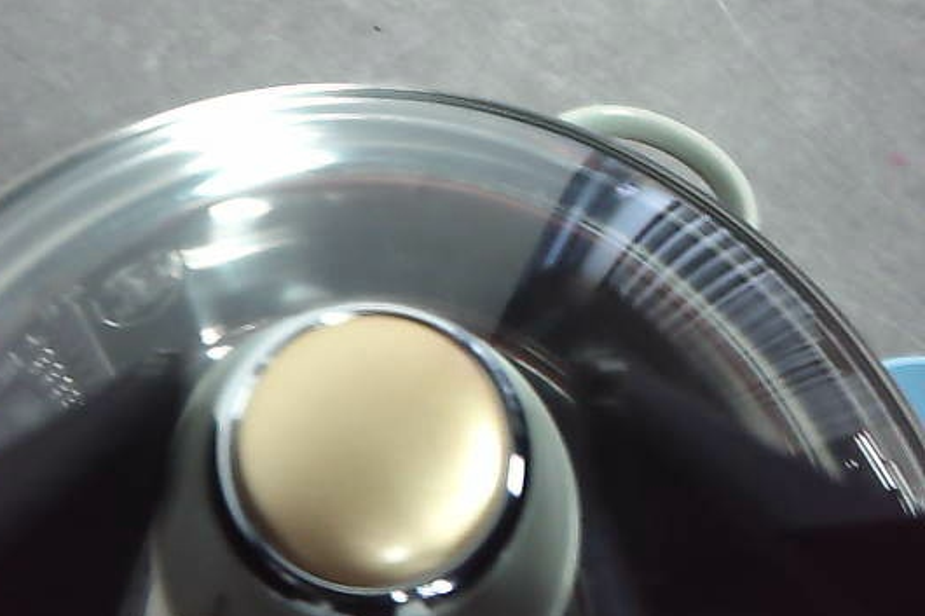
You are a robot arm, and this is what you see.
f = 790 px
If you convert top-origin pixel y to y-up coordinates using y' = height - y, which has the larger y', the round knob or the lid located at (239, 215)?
The lid
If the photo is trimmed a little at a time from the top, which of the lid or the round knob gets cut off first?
The lid
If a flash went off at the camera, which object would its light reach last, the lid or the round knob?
The lid
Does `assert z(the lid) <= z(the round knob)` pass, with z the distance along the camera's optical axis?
No
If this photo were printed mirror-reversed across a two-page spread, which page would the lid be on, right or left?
Right
